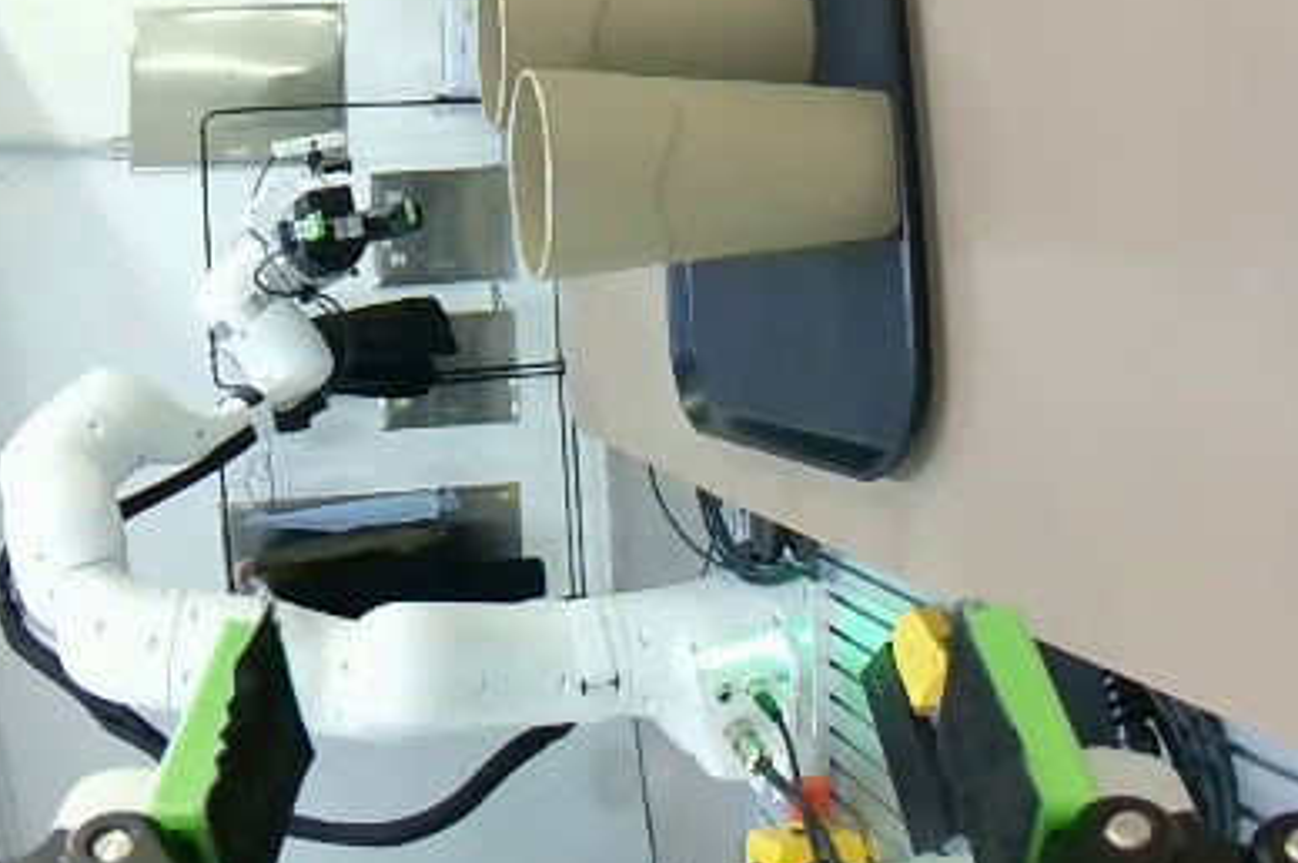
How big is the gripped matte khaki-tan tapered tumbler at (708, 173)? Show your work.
True size ≈ 16.7 cm
Opposite edges: (510, 173), (894, 173)
Size in pixels = 894 − 510 = 384 px
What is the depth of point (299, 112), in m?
4.26
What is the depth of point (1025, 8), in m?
0.41
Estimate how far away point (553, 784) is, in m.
4.62
